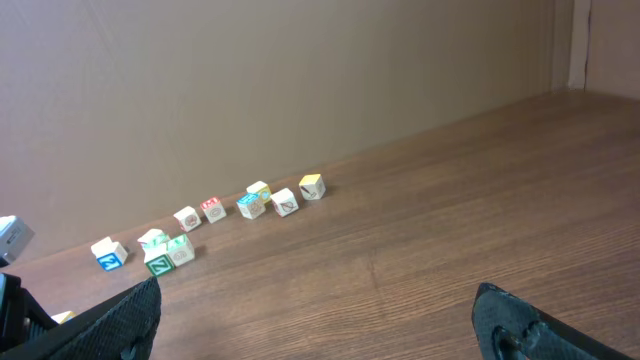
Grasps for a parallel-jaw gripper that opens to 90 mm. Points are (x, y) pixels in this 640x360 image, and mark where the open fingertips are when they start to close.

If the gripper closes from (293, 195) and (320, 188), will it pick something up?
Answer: No

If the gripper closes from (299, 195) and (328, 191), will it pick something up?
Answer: Yes

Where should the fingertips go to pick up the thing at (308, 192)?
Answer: [[300, 196], [328, 189]]

